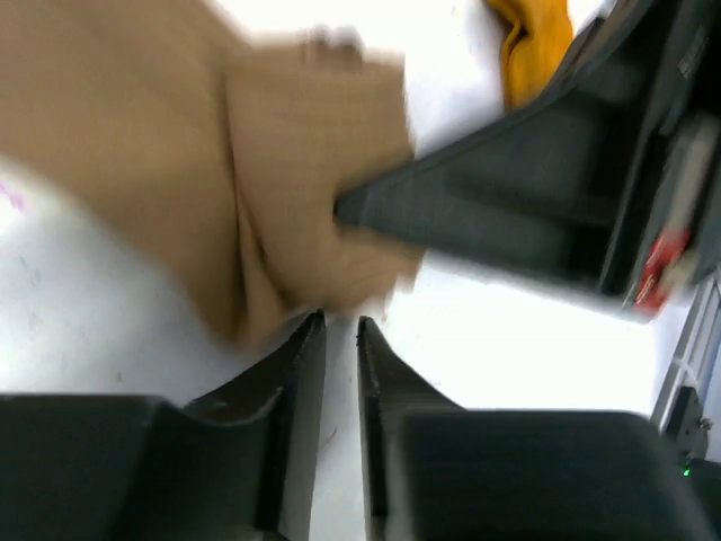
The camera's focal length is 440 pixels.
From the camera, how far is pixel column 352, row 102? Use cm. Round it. approx. 13 cm
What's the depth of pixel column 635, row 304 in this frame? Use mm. approx. 115 mm
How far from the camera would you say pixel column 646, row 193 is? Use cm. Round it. approx. 12 cm
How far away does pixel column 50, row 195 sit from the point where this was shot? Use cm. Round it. approx. 11 cm
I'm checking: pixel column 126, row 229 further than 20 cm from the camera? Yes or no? no
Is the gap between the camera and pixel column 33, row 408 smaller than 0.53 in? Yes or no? no
